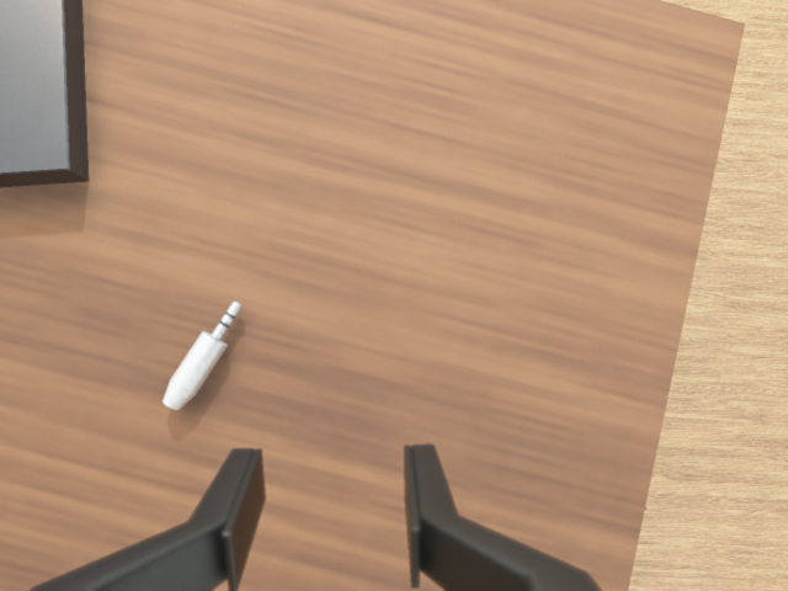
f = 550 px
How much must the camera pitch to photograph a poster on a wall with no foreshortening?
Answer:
84 deg
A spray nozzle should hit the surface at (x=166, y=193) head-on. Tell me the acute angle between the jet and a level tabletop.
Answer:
90 deg
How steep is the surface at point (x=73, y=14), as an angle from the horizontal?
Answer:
90 deg
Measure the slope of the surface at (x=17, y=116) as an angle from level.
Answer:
0 deg
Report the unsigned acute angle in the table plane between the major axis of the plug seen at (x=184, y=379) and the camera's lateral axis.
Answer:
58 deg
